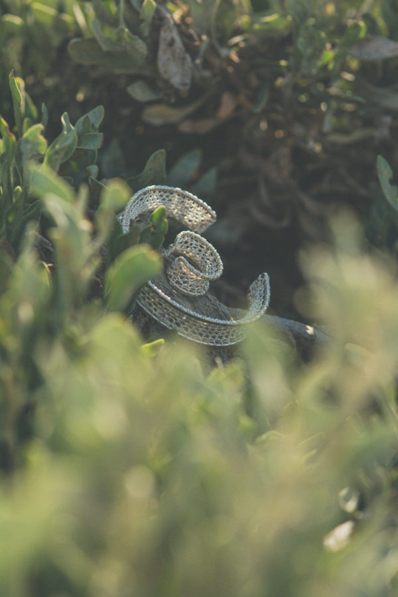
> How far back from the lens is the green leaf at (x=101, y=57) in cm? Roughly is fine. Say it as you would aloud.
Forty-six centimetres
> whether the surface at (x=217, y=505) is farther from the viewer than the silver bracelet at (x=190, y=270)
No
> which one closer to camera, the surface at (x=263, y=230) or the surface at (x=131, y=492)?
The surface at (x=131, y=492)
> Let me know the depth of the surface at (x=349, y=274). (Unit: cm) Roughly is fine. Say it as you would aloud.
Twenty-eight centimetres
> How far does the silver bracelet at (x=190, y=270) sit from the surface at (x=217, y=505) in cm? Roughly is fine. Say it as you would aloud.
Fourteen centimetres
